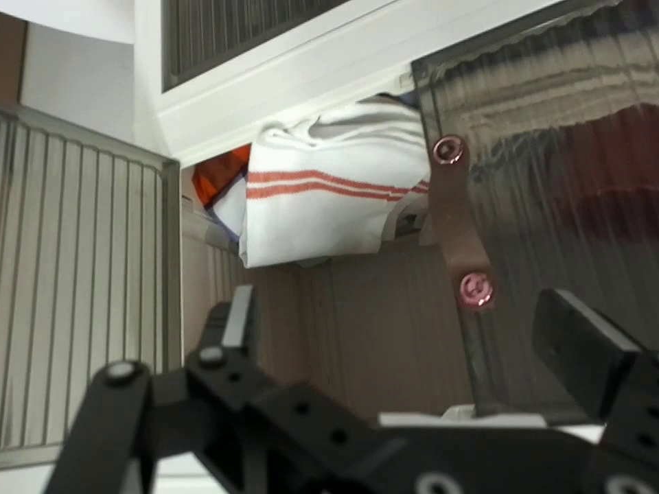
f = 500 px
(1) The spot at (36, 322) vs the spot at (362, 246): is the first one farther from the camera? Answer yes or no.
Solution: no
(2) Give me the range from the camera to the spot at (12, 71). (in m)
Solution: 1.093
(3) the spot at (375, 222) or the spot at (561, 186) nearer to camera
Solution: spot at (561, 186)
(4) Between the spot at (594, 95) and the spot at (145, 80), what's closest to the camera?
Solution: spot at (594, 95)
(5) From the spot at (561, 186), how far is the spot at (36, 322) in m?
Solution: 0.294
